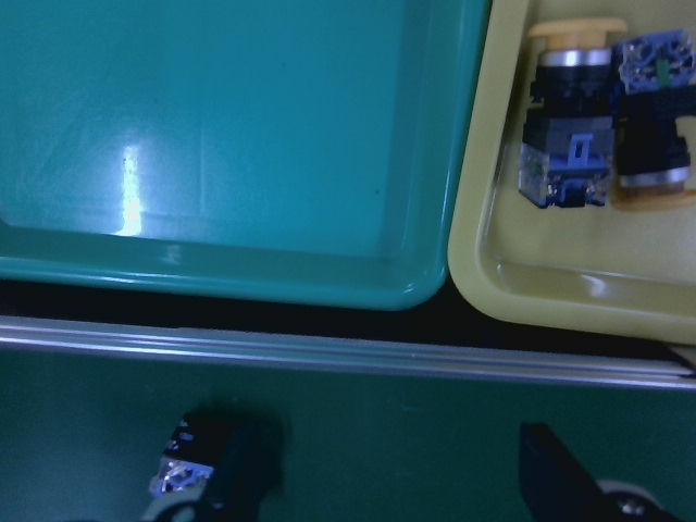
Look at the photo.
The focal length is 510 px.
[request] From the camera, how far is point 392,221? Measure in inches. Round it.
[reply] 10
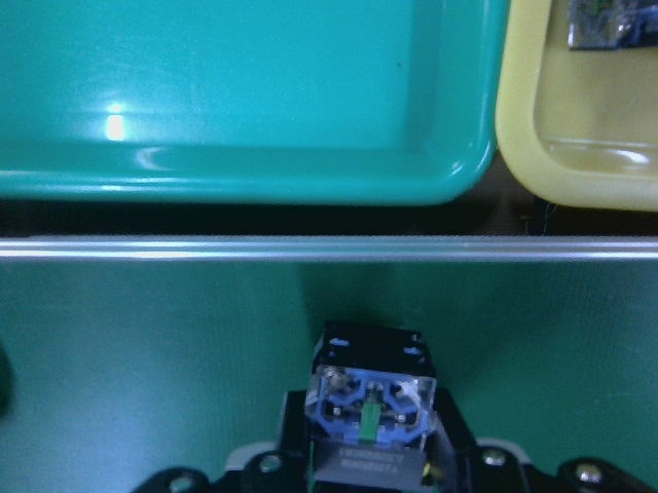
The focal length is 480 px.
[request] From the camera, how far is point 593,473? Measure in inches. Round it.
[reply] 4
